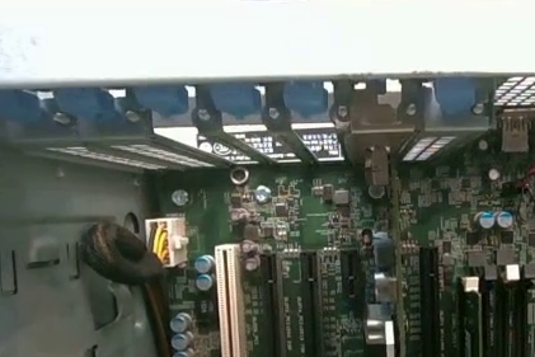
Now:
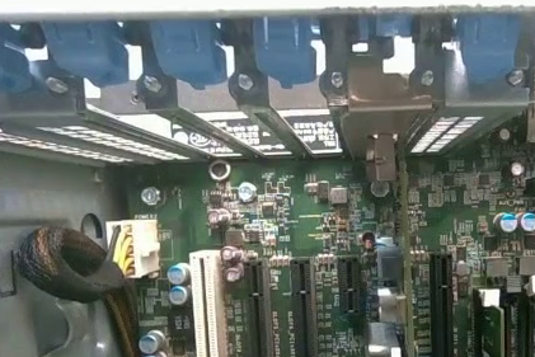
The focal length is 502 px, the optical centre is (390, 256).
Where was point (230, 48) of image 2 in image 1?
[263, 88]
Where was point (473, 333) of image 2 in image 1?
[457, 315]
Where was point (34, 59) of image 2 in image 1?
[116, 96]
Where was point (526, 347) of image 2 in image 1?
[503, 327]
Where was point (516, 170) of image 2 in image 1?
[493, 176]
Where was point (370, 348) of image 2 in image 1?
[368, 324]
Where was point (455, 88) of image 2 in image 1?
[432, 117]
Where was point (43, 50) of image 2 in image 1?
[123, 90]
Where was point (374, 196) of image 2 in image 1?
[371, 197]
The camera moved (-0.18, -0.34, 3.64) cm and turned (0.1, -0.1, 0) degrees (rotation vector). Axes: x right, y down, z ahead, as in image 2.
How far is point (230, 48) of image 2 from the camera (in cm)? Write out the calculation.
In image 1: (263, 88)
Lens distortion: small
Corrected for the turn = (263, 88) rotated by (-0.1, 0.1, 0) degrees = (264, 89)
Parallax in y = 89 - 48 = 41 px
Pixels from centre = 89 - 256 = -167 px
Depth = (focal length · move down - pixels from centre · move ahead) / parallax = (502 · (-0.34) - (-167) · 3.64) / 41 = (-170.68 - (-607.88)) / 41 = 437.2 / 41 = 10.7 cm
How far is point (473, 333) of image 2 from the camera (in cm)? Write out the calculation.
In image 1: (457, 315)
Lens distortion: small
Corrected for the turn = (457, 315) rotated by (-0.1, 0.1, 0) degrees = (458, 316)
Parallax in y = 316 - 333 = -17 px
Pixels from centre = 316 - 256 = 60 px
Depth = (focal length · move down - pixels from centre · move ahead) / parallax = (502 · (-0.34) - 60 · 3.64) / (-17) = (-170.68 - 218.4) / (-17) = -389.08 / (-17) = 22.9 cm
